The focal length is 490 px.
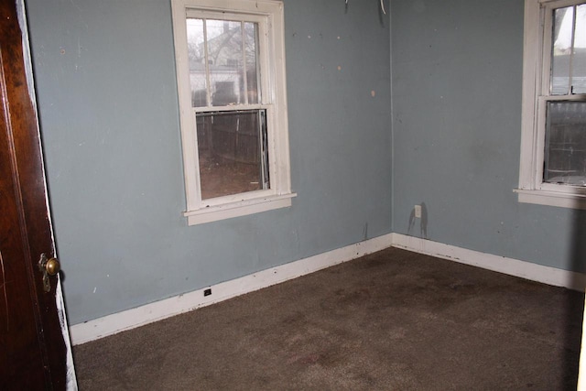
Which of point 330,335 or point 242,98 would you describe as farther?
point 242,98

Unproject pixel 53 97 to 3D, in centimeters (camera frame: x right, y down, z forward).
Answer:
(-137, -56, 278)

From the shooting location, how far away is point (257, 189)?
3818mm

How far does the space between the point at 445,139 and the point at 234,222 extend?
6.49ft

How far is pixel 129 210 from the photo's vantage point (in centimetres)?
313

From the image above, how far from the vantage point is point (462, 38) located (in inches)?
155

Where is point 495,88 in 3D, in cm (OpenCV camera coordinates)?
(159, -84, 382)

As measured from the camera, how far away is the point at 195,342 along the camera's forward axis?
301 cm

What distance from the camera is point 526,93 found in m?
3.62

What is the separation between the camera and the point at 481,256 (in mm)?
4094

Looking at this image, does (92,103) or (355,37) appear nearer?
(92,103)

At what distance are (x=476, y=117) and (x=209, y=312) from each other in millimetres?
2612

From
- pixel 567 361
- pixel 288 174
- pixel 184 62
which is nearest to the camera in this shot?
pixel 567 361

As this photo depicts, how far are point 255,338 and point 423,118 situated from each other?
2.48 meters

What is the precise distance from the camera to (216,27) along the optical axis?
11.0 feet

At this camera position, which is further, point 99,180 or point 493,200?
point 493,200

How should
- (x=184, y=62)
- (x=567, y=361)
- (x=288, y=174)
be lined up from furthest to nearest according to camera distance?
(x=288, y=174) → (x=184, y=62) → (x=567, y=361)

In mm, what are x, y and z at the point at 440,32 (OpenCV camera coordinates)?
(1245, -1373, 4090)

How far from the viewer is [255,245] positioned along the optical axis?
12.3 ft

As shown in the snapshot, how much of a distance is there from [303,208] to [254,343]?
1.37m

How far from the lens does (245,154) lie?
368cm

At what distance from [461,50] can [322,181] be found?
5.12ft

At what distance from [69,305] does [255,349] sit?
1.17 m
